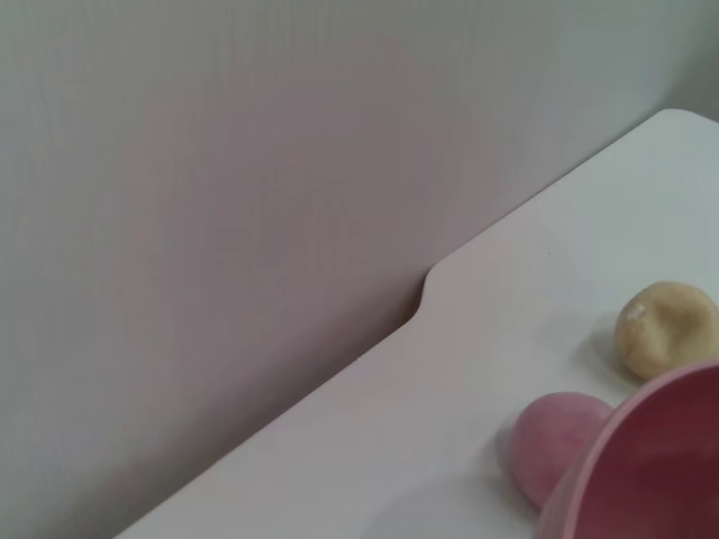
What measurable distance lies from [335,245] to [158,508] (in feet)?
0.525

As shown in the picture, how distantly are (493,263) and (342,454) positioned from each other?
19.2cm

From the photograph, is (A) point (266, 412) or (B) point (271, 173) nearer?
(B) point (271, 173)

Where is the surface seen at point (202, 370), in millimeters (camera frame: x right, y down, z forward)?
(-75, 49, 345)

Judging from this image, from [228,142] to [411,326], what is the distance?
0.656 ft

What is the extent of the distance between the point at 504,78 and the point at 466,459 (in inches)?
8.94

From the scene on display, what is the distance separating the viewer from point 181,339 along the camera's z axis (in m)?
0.321

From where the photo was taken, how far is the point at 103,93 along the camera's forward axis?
227 millimetres

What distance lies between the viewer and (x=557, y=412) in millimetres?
341

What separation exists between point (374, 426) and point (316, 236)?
11.0cm

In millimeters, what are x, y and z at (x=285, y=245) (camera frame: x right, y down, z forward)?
(-33, -14, 342)

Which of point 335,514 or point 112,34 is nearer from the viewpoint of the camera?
point 112,34

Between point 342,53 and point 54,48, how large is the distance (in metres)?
0.129

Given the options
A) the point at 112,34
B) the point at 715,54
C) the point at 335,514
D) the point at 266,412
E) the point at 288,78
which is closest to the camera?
the point at 112,34

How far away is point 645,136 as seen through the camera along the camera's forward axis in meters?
0.636

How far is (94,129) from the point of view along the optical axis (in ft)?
0.760

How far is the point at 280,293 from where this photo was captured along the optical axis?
36.0 centimetres

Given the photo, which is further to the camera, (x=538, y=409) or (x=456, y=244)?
(x=456, y=244)

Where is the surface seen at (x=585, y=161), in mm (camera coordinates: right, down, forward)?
(204, -97, 602)

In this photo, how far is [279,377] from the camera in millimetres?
402

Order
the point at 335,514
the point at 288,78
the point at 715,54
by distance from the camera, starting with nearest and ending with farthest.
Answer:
the point at 288,78 → the point at 335,514 → the point at 715,54

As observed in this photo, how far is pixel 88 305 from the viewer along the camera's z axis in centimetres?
26.9

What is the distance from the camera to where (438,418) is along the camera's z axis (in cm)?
38.3
